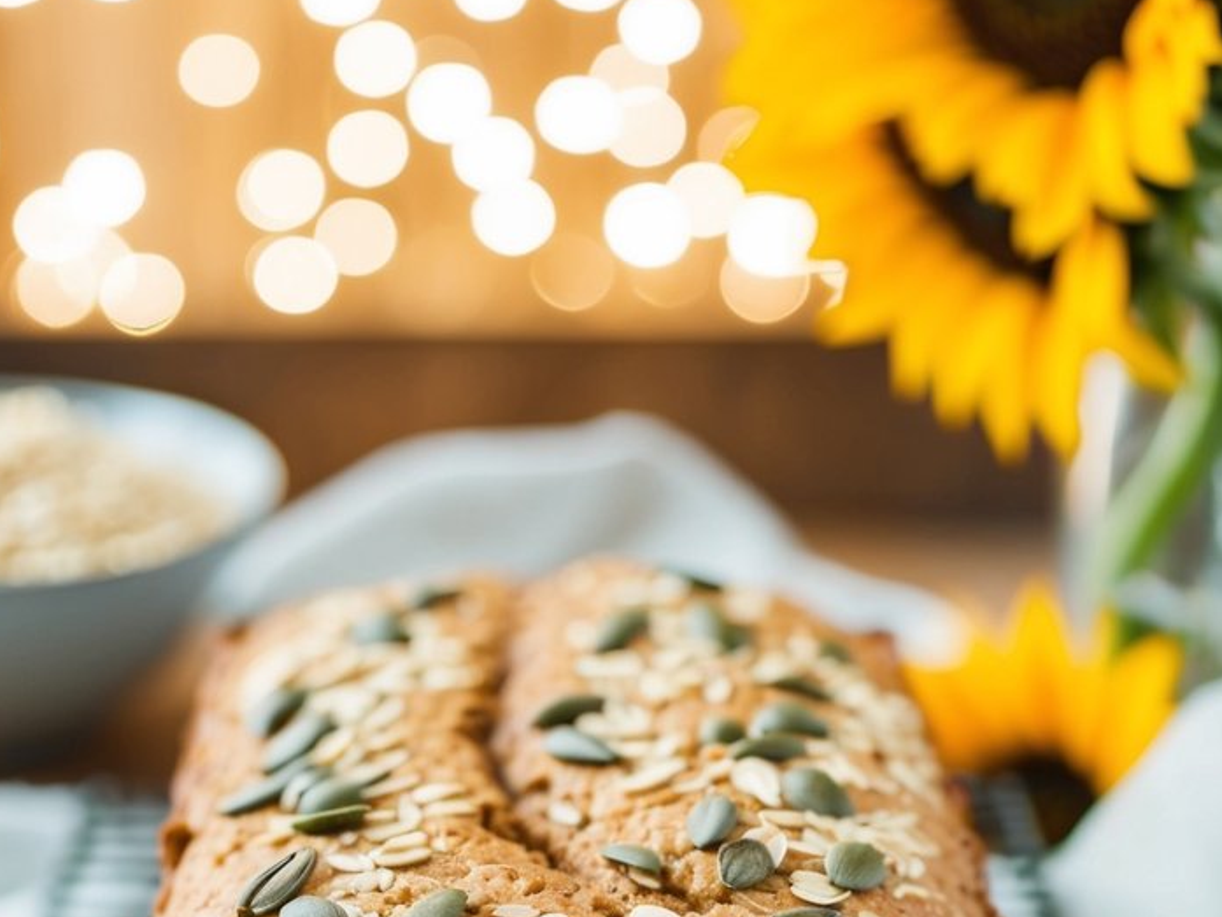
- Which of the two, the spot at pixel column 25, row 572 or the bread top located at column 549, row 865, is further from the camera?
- the spot at pixel column 25, row 572
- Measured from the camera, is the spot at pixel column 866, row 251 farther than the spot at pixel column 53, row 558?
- Nope.
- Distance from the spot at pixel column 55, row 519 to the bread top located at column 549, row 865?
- roughly 19.0 centimetres
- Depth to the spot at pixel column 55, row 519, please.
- Around 59.6 centimetres.
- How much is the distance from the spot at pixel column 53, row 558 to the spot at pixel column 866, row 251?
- I'd say 16.9 centimetres.
